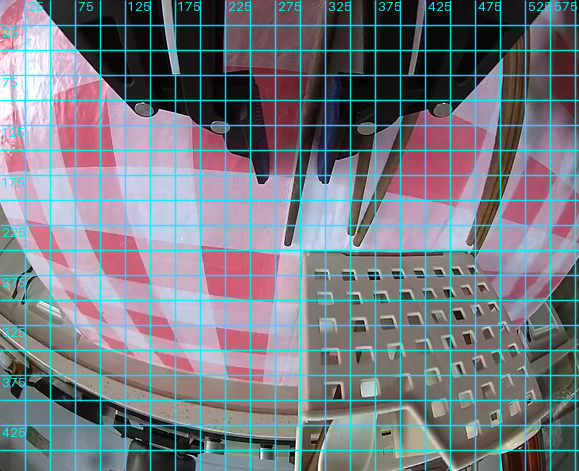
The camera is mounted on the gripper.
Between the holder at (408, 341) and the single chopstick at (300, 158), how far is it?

Roughly 11.2 centimeters

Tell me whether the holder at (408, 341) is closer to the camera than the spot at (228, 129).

Nope

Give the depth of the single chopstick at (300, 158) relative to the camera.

Roughly 12.8 centimeters

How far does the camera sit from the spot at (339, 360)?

Roughly 10.7 centimeters

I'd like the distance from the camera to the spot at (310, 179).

Roughly 13.6 centimeters

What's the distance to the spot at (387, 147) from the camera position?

Roughly 12.1 centimeters

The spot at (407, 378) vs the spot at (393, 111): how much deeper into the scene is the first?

Roughly 3.1 centimeters

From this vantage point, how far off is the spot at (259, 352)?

Roughly 27.7 centimeters

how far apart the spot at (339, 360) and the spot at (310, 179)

Roughly 9.5 centimeters

